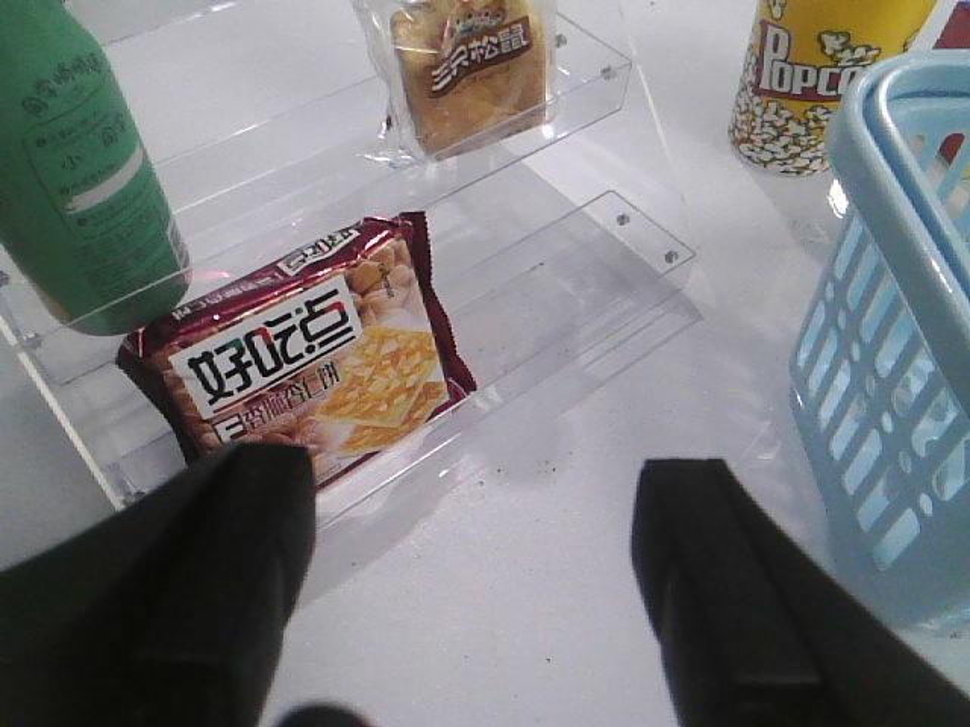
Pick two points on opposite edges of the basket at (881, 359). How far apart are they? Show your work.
True size ≈ 24.9 cm
Endpoints: (880, 64), (880, 609)
Size in pixels = 609 - 64 = 545 px
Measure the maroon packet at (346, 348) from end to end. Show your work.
True size ≈ 13.6 cm
Endpoints: (176, 432), (440, 303)
Size in pixels = √((440 - 176)² + (432 - 303)²) = 294 px
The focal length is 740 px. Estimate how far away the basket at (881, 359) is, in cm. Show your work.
Depth = focal length · true size / size in pixels = 740 · 24.9 / 545 = 33.8 cm
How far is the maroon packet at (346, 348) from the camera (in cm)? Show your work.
Depth = focal length · true size / size in pixels = 740 · 13.6 / 294 = 34.2 cm
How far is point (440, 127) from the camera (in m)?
0.38
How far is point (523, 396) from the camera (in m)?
0.44
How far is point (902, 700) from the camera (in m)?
0.07
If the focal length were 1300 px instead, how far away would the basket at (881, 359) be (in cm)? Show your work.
Depth = focal length · true size / size in pixels = 1300 · 24.9 / 545 = 59.4 cm
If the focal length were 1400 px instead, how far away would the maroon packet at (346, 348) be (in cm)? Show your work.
Depth = focal length · true size / size in pixels = 1400 · 13.6 / 294 = 64.8 cm
